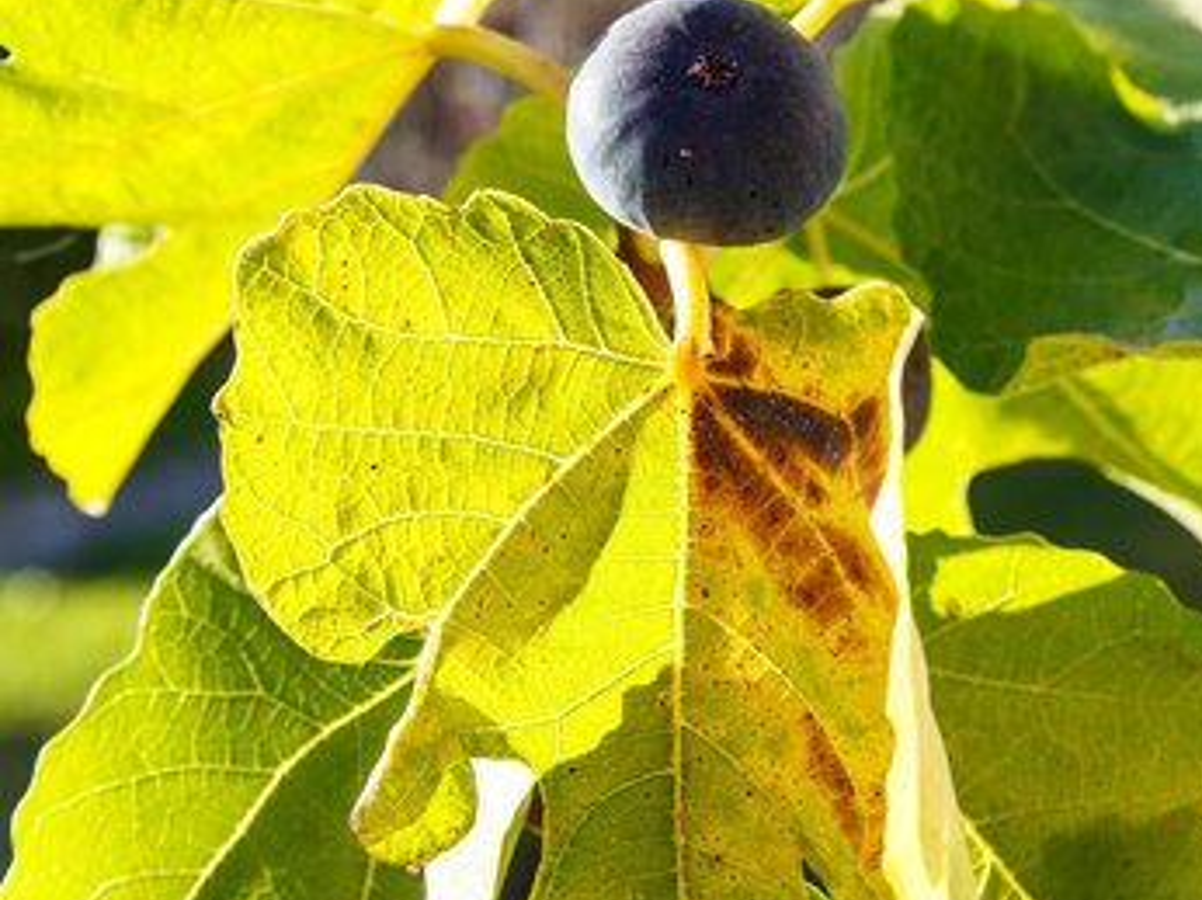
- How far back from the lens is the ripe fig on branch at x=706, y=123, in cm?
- around 49.6 centimetres
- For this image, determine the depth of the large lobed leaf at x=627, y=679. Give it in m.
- around 0.501 metres
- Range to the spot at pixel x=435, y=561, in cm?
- around 49.4 centimetres
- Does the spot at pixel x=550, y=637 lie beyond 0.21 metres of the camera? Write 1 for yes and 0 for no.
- 1
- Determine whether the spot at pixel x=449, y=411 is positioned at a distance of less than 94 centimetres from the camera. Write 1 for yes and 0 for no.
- 1
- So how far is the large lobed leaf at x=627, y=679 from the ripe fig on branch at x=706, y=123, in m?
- around 0.084 metres
